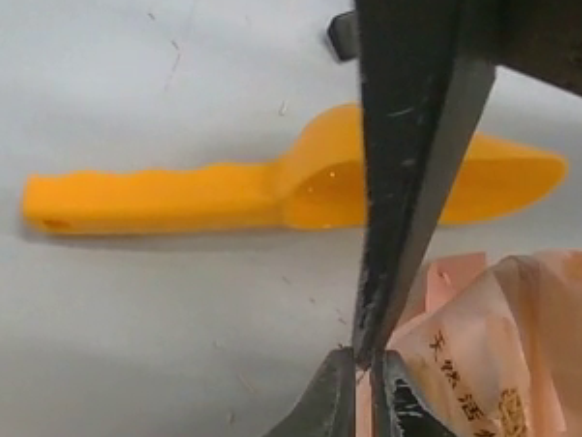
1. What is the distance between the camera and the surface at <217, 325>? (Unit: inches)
13.2 in
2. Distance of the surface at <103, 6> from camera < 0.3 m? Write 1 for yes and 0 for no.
0
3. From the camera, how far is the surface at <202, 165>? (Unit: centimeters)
35.9 cm
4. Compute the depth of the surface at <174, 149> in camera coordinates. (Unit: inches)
14.2 in
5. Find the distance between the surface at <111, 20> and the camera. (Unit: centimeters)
38.3 cm
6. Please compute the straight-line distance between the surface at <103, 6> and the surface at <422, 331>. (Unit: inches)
11.1 in
